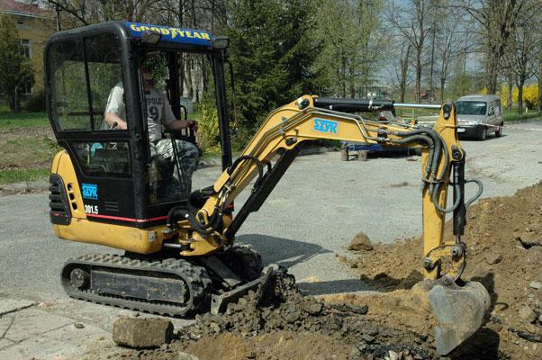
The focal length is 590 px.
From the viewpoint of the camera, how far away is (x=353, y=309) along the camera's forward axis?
5.32 m

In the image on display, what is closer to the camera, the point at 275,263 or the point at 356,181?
the point at 275,263

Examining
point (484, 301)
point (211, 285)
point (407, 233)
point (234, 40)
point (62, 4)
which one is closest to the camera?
point (484, 301)

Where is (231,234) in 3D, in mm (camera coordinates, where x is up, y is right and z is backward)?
(-549, -395, -5926)

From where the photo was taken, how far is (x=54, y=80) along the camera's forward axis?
6105 millimetres

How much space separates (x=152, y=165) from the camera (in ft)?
18.6

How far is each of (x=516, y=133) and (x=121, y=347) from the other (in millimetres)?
27830

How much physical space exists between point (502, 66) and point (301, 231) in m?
37.6

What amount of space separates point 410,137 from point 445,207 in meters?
0.62

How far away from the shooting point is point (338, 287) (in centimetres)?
665

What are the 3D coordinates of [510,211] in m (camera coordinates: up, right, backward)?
(-0.40, 3.07, -7.52)

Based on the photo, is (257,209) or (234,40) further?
(234,40)

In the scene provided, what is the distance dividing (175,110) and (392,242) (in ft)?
12.5

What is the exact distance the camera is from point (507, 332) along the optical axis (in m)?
5.00

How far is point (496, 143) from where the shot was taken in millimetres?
24016

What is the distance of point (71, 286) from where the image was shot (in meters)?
6.47

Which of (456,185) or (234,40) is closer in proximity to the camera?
(456,185)

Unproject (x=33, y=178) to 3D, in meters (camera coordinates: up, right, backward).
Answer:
(0.03, -5.65, -14.00)

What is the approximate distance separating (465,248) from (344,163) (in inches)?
541

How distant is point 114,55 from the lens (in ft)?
18.2

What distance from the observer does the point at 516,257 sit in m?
6.29

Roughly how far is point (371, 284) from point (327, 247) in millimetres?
1674

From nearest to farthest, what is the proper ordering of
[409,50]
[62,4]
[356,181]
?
[356,181], [62,4], [409,50]
